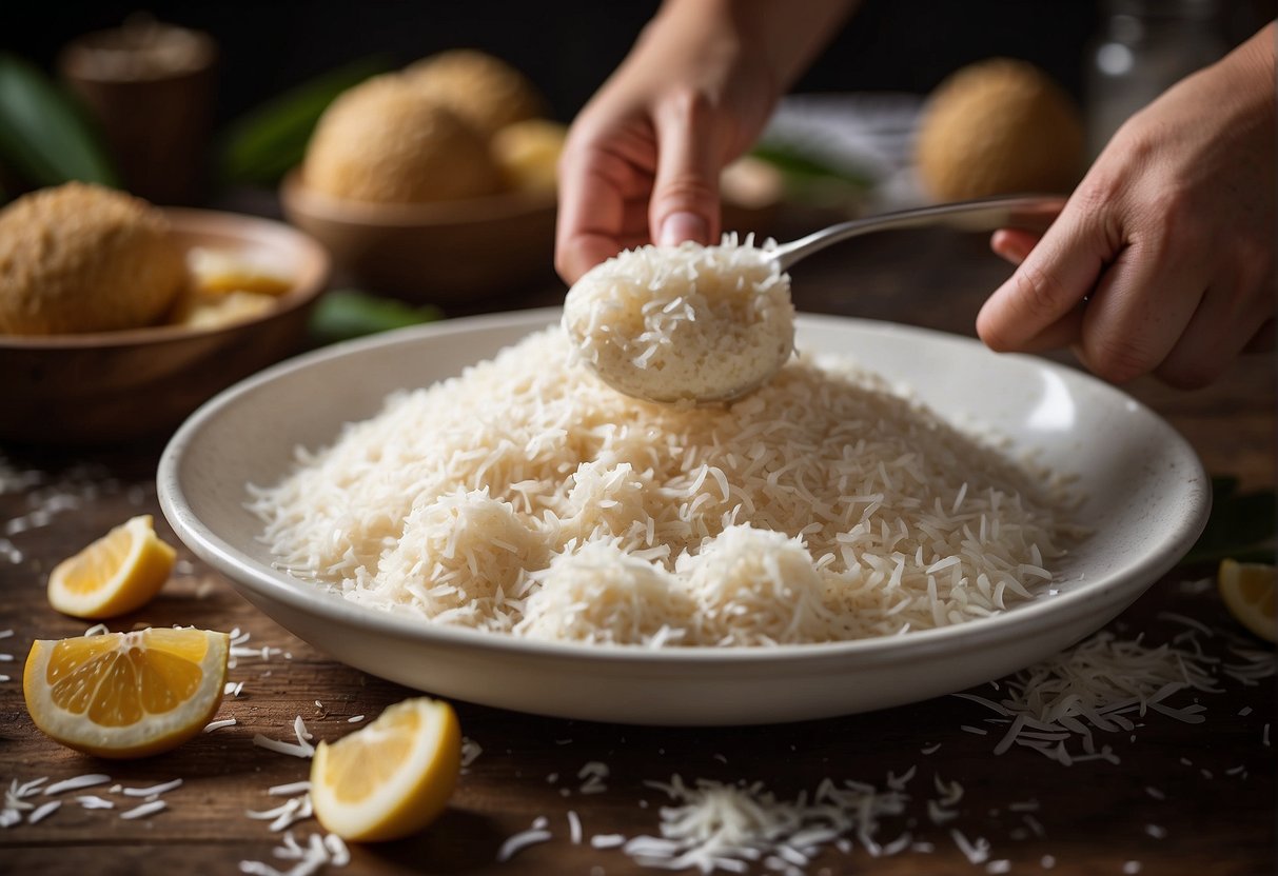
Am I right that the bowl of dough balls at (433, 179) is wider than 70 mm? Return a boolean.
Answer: True
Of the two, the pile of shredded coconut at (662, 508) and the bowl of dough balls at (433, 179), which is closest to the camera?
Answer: pile of shredded coconut
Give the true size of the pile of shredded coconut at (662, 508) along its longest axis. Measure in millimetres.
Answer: 260
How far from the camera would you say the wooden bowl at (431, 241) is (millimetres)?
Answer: 1005
